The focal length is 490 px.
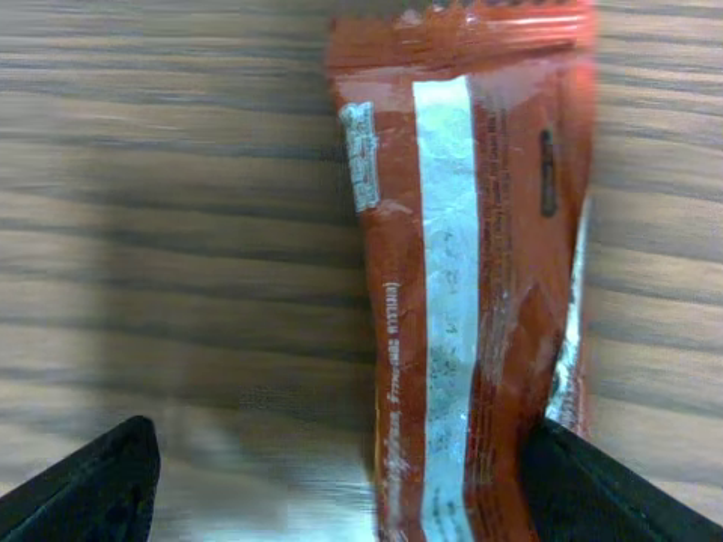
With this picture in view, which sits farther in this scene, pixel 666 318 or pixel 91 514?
pixel 666 318

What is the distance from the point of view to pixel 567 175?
100 mm

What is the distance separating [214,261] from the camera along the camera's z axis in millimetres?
104

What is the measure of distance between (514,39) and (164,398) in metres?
0.105

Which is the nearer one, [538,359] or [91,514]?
[91,514]

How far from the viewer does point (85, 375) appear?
4.09 inches

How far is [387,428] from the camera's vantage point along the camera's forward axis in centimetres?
9.8

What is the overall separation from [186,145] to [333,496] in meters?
0.083

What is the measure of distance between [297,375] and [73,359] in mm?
49

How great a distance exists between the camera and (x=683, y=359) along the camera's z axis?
0.355 feet

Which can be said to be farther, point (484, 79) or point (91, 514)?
point (484, 79)

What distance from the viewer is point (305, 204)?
0.344 feet

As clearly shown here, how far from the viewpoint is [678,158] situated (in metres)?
0.107

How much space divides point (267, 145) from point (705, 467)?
11.8 centimetres

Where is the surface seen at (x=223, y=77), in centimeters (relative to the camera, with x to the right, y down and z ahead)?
(-3.0, -4.2, 10.4)

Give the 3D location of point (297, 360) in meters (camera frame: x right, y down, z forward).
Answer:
(-0.014, 0.019, 0.105)

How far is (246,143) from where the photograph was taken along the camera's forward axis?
0.104m

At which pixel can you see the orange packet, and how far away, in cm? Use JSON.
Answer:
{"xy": [472, 286], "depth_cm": 9.6}
